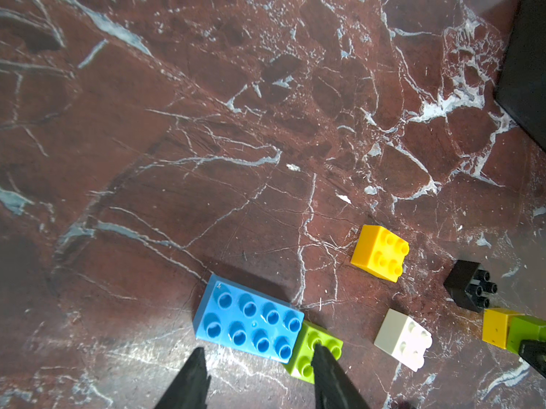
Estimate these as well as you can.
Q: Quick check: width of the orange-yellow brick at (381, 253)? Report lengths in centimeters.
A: Roughly 3.6 centimeters.
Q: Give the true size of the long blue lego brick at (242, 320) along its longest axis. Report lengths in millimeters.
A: Roughly 66 millimeters.
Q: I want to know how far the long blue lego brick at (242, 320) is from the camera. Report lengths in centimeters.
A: Roughly 14.7 centimeters.
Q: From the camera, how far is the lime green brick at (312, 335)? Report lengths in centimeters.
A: Roughly 16.3 centimeters.
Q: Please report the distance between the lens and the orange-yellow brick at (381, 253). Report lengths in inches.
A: Roughly 7.2 inches.
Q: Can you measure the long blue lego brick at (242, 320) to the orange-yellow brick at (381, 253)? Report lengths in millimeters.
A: Roughly 113 millimeters.
